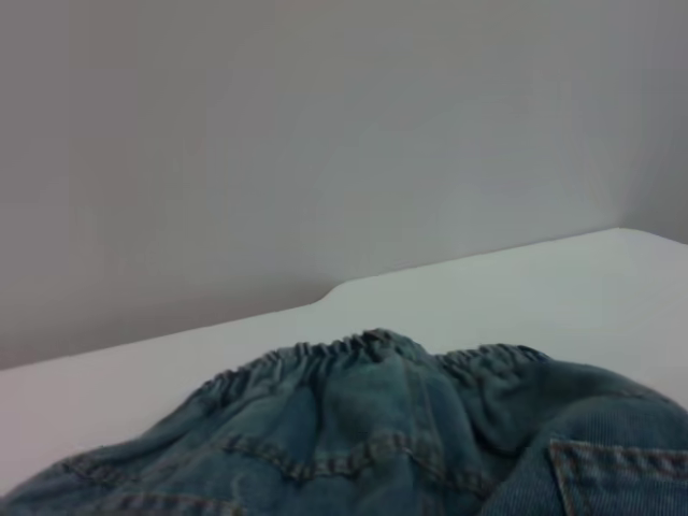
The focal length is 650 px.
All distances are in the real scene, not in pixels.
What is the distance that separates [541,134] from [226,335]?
34.1cm

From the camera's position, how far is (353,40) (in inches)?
17.24

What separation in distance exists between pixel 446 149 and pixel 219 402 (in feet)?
0.98

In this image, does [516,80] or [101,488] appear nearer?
[101,488]

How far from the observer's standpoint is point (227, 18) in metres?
0.38

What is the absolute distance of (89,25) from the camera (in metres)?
0.34

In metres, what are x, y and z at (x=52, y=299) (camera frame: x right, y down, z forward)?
(-0.166, 0.022, 0.386)

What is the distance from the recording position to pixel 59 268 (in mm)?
382

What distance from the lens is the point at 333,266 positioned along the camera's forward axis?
501 mm

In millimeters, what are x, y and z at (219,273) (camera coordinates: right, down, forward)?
(-79, 9, 446)

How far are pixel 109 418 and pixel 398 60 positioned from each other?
304mm

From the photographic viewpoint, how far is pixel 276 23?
1.321ft

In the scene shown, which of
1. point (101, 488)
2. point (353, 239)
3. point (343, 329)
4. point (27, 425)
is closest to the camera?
point (101, 488)

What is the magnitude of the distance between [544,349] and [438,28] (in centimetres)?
23.9

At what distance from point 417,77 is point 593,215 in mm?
297

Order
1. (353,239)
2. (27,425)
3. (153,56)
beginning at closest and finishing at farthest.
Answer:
1. (27,425)
2. (153,56)
3. (353,239)

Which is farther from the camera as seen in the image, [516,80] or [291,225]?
[516,80]

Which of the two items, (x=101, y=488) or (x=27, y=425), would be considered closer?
(x=101, y=488)

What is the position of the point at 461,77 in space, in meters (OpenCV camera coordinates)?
(0.096, -0.141, 0.505)

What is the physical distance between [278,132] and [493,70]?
0.20m

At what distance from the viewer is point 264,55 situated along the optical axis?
0.41m

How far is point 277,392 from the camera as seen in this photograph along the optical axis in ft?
1.01

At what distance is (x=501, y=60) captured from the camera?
1.714 ft
